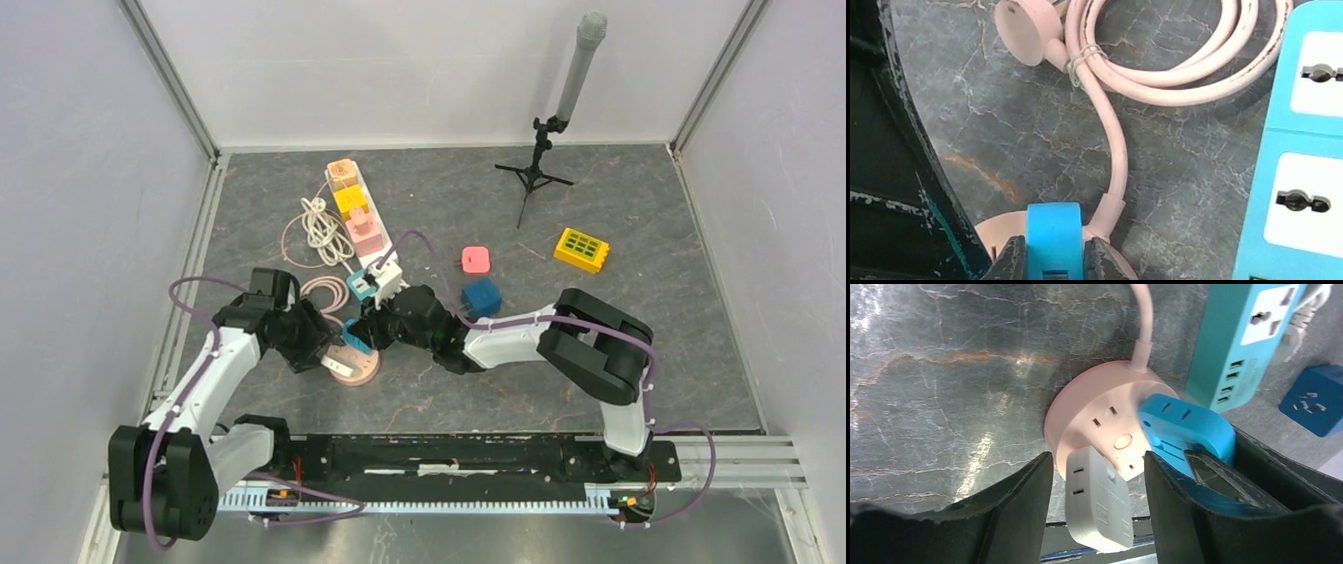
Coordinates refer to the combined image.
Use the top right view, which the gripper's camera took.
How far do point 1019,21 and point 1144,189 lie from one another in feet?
0.364

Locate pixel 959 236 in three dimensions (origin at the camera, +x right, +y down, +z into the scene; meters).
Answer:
(-0.045, 0.031, 0.151)

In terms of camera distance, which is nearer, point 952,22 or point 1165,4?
point 1165,4

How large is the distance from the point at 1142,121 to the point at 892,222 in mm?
132

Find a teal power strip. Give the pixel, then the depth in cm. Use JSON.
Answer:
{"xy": [1333, 169], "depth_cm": 16.9}

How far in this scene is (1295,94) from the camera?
0.184 m

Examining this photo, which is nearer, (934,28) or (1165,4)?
(1165,4)

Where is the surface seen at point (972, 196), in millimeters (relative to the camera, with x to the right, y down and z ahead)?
(-66, 30, 249)

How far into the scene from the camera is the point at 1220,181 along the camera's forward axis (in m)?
0.210

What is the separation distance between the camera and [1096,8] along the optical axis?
25.1cm

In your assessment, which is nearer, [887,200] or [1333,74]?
[887,200]

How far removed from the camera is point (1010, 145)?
25.3cm

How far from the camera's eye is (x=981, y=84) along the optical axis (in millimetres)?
276

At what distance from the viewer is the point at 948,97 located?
282 mm

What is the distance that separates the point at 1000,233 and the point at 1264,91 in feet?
0.434

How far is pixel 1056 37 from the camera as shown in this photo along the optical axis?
0.833 ft

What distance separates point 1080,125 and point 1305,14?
0.356 feet

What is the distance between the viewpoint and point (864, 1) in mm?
123
